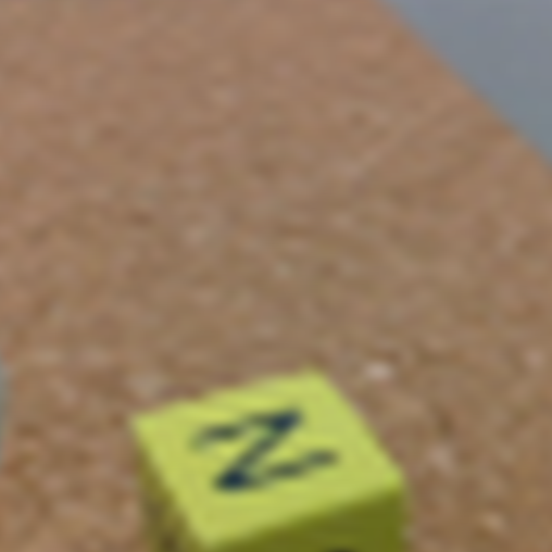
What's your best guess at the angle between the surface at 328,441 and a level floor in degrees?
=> 0°
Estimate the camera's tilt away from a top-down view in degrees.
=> 58°
